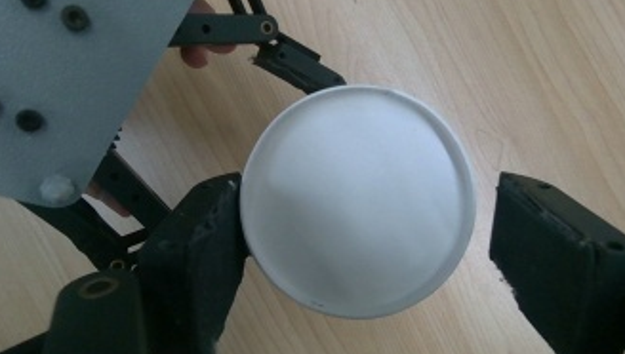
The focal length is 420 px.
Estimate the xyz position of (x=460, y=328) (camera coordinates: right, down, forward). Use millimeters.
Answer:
(100, 103, 276)

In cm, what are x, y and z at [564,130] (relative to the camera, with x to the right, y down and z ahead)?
(16.9, -3.1, 26.7)

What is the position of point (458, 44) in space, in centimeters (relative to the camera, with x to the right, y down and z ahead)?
(9.7, -8.8, 27.0)

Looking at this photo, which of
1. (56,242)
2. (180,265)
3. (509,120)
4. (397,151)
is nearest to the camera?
(180,265)

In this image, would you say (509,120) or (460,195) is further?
(509,120)

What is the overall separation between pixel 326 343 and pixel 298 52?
201 mm

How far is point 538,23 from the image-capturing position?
26.6 cm

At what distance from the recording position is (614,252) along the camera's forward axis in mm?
61

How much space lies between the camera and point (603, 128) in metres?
0.265

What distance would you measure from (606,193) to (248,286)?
0.818 ft

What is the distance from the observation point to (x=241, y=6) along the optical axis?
16.1 centimetres

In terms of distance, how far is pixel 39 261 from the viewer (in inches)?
11.48

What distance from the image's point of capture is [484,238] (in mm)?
273

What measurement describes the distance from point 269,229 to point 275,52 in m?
0.095

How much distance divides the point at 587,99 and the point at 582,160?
0.134 feet

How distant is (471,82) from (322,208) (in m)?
0.222

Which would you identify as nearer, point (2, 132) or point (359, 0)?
point (2, 132)

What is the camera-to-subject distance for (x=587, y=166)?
10.51 inches

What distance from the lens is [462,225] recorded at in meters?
0.086

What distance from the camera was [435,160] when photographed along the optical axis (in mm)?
85

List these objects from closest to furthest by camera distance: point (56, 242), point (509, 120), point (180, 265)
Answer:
point (180, 265), point (509, 120), point (56, 242)

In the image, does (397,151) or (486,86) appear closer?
(397,151)
